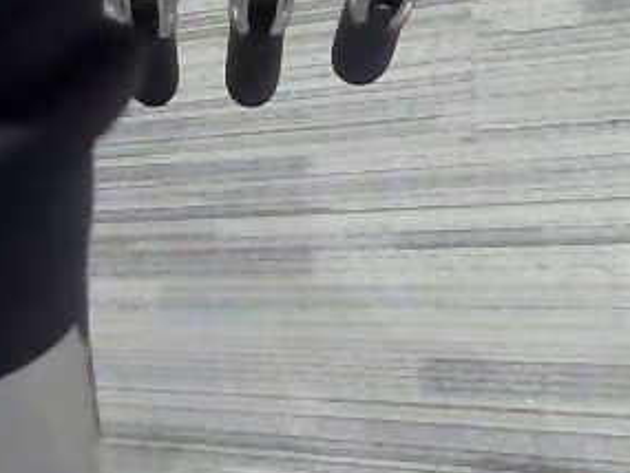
Camera-to-spot at (14, 93) range?
(A) 100 mm
(B) 68 mm
(B)
Is the spot at (582, 85) nearer than 1000 mm to the camera or not?
(A) No
(B) Yes
(B)
Could you estimate how far the spot at (253, 211) is from the camera?
(A) 660 mm
(B) 1477 mm
(C) 988 mm
(A)
Estimate the distance from the camera to the spot at (286, 277).
(A) 1389 mm
(B) 940 mm
(C) 637 mm
(C)
is the spot at (140, 259) closer than 310 mm to the camera
(A) No
(B) Yes
(A)
From this vantage point, how far off is the spot at (443, 286)?
(A) 291 mm
(B) 616 mm
(B)
What's the camera depth reading for the spot at (288, 432)?
(A) 278 mm
(B) 595 mm
(B)
Roughly how far is the spot at (582, 85) from the spot at (253, 211) in the actual scene?
(A) 109 mm
(B) 183 mm
(C) 514 mm
(D) 307 mm
(D)
